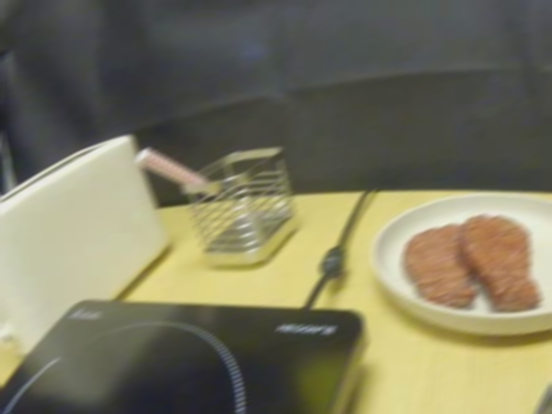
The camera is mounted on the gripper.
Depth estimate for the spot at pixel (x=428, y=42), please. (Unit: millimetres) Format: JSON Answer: {"estimate_mm": 489}
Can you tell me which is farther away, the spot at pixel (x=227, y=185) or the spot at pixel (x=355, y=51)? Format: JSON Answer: {"estimate": "spot at pixel (x=355, y=51)"}
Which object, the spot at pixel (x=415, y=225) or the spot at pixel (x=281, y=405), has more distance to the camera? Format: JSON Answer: {"estimate": "spot at pixel (x=415, y=225)"}
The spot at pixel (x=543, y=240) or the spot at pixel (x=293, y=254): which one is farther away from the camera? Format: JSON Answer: {"estimate": "spot at pixel (x=293, y=254)"}
